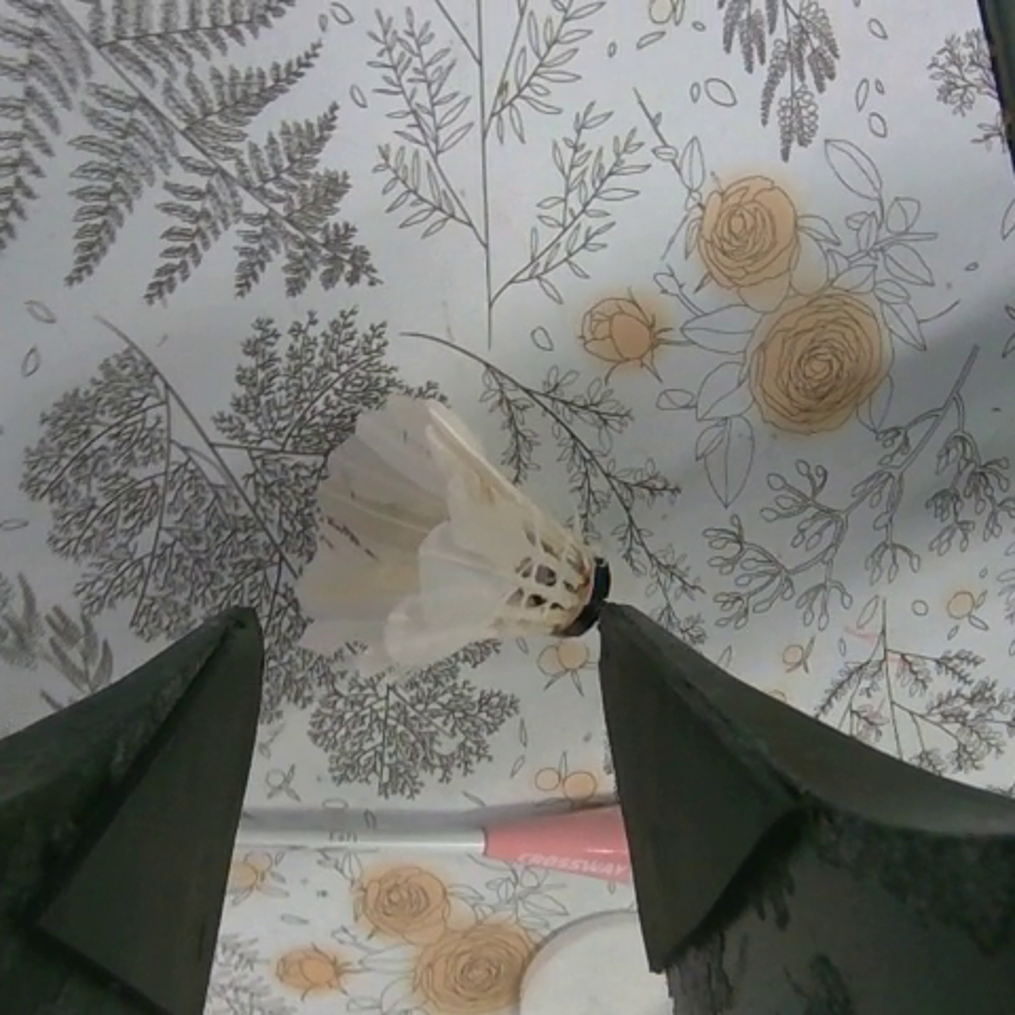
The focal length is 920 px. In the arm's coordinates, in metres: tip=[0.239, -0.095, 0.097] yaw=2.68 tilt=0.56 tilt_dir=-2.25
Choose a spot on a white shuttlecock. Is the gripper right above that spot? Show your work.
White shuttlecock: at (449, 569)
Going straight down, the gripper lands at: (389, 487)
Gap right in the picture ≈ 0.009 m
Gap up in the picture ≈ -0.004 m
Picture right, in the arm's axes = (cos(yaw), sin(yaw)) = (cos(2.68), sin(2.68)) = (-0.895, 0.445)
Picture up, in the arm's axes = (-sin(yaw), cos(yaw)) = (-0.445, -0.895)
Move = gap right × picture right + gap up × picture up = 0.009 × (-0.895, 0.445) + (-0.004) × (-0.445, -0.895) = (-0.006, 0.008) m
Target = tip + move = (0.239, -0.095) + (-0.006, 0.008) = (0.233, -0.087) m
Length of the move = √((-0.006)² + 0.008²) = 0.010 m
Lined up (within 0.02 m)? 0.010 < 0.02, so yes
